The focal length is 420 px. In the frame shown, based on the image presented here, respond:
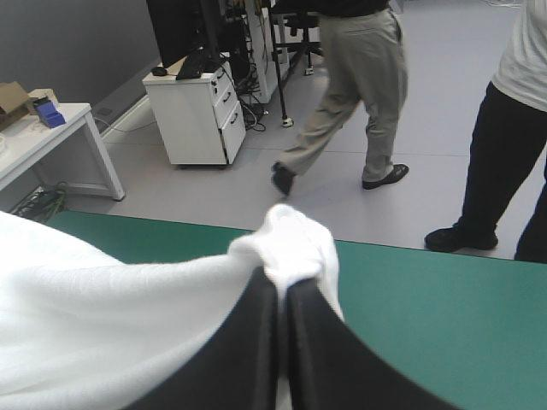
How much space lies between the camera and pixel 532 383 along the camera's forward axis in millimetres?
595

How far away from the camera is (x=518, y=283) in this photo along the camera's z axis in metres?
0.735

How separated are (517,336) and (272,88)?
2899 mm

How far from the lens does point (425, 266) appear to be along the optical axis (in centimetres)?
78.8

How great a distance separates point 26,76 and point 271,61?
170.9 centimetres

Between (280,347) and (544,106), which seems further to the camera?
(544,106)

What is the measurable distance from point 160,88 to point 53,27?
39.11 inches

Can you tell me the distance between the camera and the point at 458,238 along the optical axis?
1785mm

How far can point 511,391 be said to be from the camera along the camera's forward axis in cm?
58.9

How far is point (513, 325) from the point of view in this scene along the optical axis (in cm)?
67.0

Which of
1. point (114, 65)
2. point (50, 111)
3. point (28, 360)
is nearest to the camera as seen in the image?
point (28, 360)

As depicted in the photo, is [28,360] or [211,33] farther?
[211,33]

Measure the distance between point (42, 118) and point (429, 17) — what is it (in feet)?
12.991

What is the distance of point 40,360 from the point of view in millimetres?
203

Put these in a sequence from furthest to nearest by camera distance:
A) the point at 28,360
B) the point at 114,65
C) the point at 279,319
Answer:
the point at 114,65, the point at 28,360, the point at 279,319

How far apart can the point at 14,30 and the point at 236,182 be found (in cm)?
158.5

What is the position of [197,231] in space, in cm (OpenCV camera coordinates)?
(-16.9, 10.6, 95.3)

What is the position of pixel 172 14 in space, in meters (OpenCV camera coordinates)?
(-0.540, -0.920, 2.284)

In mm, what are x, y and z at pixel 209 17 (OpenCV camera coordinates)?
(-357, -950, 2405)

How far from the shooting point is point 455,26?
4.177 m

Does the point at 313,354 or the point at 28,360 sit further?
the point at 28,360

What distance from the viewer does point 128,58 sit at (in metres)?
3.585

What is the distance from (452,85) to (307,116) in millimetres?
1113
